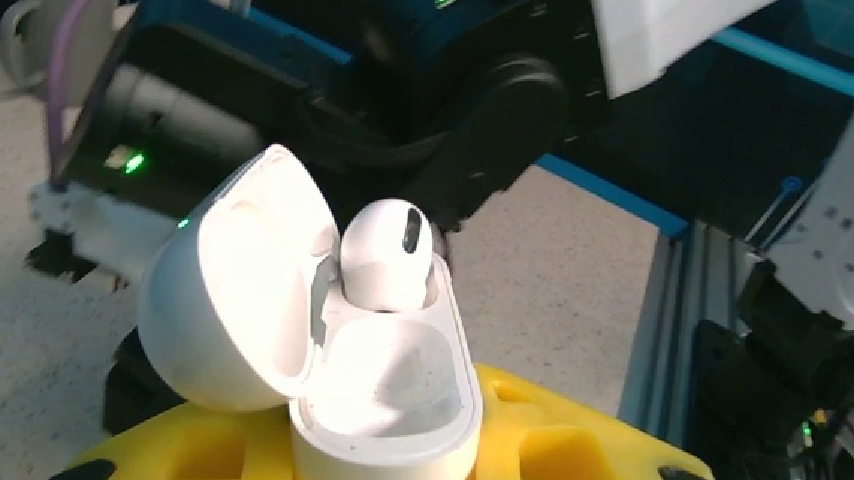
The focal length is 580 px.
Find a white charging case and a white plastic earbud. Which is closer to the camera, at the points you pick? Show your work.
White charging case: pixel (250, 326), depth ≈ 5.9 cm
White plastic earbud: pixel (386, 241), depth ≈ 8.7 cm
Depths: 5.9 < 8.7
Answer: white charging case
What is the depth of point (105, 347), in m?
0.36
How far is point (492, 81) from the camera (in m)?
0.16
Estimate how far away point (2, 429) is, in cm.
30.6
